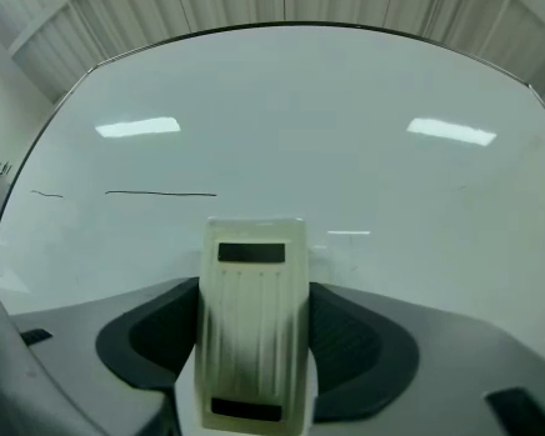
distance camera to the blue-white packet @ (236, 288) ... Not in view.
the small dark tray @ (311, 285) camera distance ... Small dark tray not visible.
the eraser @ (251, 327) camera range ... 3.7 inches.
the surface at (321, 309) z-depth ... 3.5 inches.
